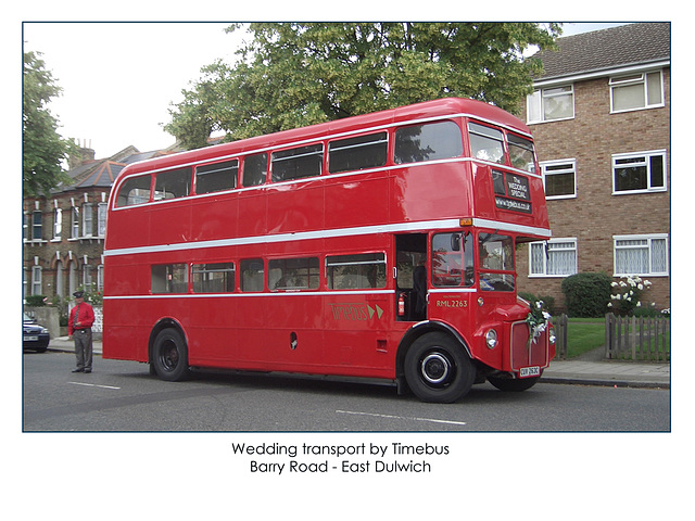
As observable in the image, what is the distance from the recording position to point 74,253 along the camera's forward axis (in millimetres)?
38531

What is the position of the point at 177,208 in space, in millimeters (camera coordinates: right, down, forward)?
(-3449, -1047, 14273)

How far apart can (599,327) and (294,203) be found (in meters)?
11.4

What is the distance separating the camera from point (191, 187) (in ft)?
46.5

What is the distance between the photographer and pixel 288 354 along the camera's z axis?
12453mm

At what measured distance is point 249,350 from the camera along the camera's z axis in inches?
516

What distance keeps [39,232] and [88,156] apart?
6983mm

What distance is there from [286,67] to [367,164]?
274 inches

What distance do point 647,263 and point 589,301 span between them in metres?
2.67

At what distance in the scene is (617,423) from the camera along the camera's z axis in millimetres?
8945

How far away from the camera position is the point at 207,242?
1374 centimetres

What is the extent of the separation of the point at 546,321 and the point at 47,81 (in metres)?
16.2

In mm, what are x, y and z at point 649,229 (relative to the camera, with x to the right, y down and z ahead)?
(10890, -1114, 25328)

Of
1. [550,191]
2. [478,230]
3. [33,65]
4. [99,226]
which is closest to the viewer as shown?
[478,230]

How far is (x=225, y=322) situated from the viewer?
1355 centimetres

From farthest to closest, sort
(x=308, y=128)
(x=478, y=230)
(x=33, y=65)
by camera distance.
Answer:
1. (x=33, y=65)
2. (x=308, y=128)
3. (x=478, y=230)

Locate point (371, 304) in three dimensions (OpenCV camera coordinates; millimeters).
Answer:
(392, 705, 11273)

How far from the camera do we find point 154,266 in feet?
48.7

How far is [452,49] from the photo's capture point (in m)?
17.0

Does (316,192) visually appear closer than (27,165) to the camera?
Yes

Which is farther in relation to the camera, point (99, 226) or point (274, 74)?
point (99, 226)

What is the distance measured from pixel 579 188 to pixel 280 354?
1795cm
